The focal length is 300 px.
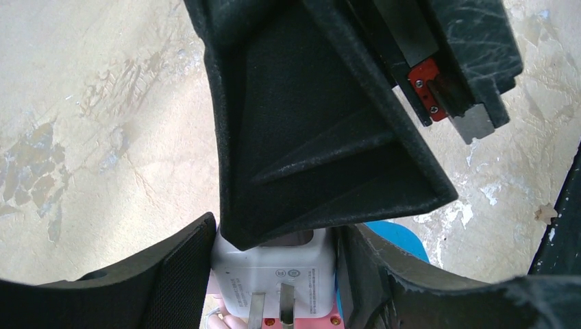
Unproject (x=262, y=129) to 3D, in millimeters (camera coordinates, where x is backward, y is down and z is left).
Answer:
(-79, -10, 9)

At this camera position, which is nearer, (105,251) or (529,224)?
(529,224)

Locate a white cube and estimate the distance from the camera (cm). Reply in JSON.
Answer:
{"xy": [274, 271], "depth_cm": 12.8}

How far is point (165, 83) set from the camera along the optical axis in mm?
279

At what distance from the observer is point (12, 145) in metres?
0.29

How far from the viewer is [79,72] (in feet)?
0.96

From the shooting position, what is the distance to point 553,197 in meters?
0.23

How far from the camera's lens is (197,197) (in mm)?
258

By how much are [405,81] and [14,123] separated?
0.38m

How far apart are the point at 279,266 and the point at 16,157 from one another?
31.4 cm

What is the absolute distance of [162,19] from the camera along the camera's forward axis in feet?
0.95

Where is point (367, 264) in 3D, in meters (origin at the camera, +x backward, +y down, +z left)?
(-0.100, 0.033, -0.025)

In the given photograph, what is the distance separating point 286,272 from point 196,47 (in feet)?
0.79

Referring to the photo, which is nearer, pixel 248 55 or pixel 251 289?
pixel 248 55

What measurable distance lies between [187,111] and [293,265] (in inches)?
7.86

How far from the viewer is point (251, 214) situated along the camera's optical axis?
0.329 ft

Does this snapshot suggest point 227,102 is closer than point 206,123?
Yes

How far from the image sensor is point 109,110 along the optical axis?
28.1 centimetres
